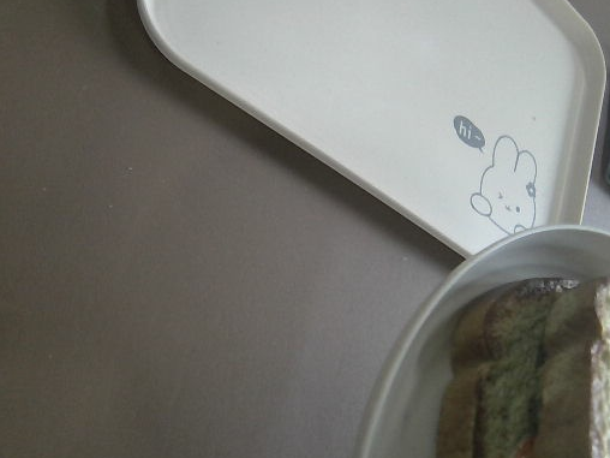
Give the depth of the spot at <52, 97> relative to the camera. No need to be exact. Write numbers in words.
Two hundred nineteen millimetres
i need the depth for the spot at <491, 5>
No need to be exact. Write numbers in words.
Three hundred seventy-one millimetres
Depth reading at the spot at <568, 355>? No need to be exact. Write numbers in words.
One hundred fifty-three millimetres
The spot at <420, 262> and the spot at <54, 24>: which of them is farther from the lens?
The spot at <420, 262>
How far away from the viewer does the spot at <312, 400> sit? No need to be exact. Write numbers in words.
Two hundred fifty-four millimetres
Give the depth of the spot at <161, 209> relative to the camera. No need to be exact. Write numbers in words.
Two hundred thirty-three millimetres
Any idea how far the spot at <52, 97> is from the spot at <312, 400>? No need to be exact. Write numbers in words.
One hundred sixty-nine millimetres
